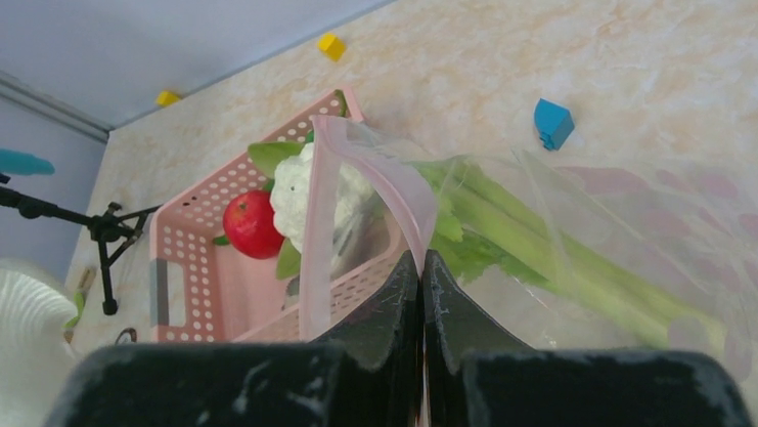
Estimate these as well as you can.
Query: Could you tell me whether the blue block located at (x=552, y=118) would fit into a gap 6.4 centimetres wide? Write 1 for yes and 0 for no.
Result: 1
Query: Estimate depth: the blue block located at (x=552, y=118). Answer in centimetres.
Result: around 40.2 centimetres
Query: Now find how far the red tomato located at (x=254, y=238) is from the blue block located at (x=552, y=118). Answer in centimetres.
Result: around 32.9 centimetres
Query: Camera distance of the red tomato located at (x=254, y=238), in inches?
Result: around 18.5 inches
